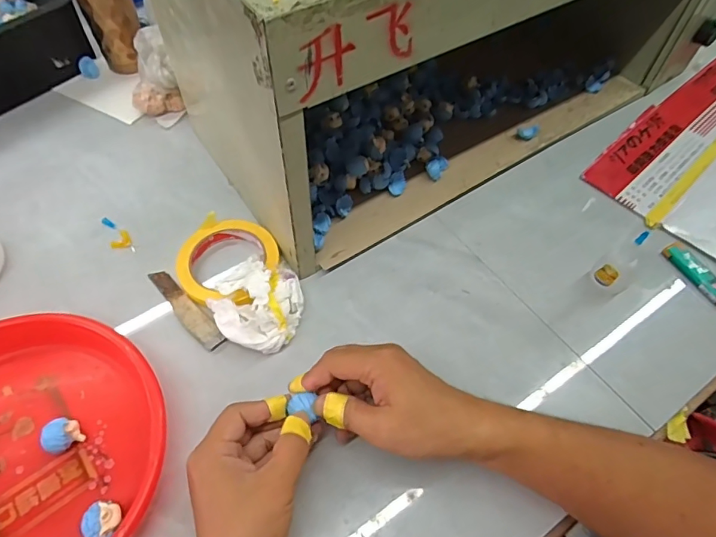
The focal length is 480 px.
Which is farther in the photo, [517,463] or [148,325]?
[148,325]

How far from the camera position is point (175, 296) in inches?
19.38

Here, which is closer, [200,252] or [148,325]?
[148,325]

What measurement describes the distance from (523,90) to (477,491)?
50.9cm

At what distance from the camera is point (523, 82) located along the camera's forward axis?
2.184 feet

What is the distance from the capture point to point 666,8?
594 millimetres

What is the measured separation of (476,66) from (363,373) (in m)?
0.480

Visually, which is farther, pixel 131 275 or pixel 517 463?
pixel 131 275

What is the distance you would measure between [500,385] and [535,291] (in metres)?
0.114

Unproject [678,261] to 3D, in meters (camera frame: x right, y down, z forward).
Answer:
(0.345, -0.008, 0.515)

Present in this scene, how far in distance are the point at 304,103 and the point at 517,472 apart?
12.25 inches

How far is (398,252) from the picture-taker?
20.90 inches

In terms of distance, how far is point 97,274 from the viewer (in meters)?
0.503

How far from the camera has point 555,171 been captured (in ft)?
1.902

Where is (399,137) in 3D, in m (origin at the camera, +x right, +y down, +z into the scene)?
(0.052, -0.163, 0.593)

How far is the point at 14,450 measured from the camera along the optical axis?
40.4 centimetres

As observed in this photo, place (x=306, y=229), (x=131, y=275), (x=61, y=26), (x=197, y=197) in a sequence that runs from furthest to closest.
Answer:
(x=61, y=26), (x=197, y=197), (x=131, y=275), (x=306, y=229)

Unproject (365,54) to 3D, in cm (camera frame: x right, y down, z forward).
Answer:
(0.5, -15.3, 34.0)

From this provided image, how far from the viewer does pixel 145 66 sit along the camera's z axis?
23.90 inches

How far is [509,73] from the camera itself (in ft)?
2.171

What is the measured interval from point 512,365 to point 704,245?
0.889 feet

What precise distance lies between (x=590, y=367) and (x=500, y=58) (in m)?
0.426

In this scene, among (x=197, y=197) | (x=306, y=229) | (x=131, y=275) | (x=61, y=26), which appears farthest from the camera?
(x=61, y=26)
